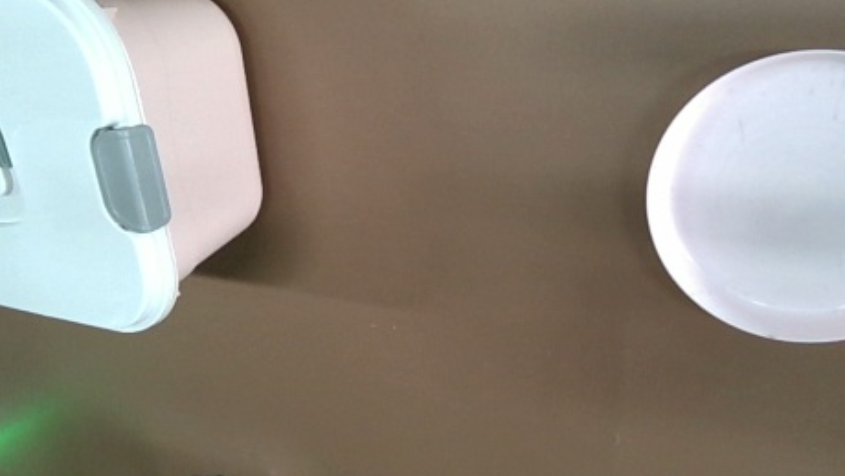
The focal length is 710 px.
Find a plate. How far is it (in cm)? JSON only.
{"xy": [818, 182], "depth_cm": 42.6}
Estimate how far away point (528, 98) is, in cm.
47.5
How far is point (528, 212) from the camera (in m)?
0.509
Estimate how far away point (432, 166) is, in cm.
52.2
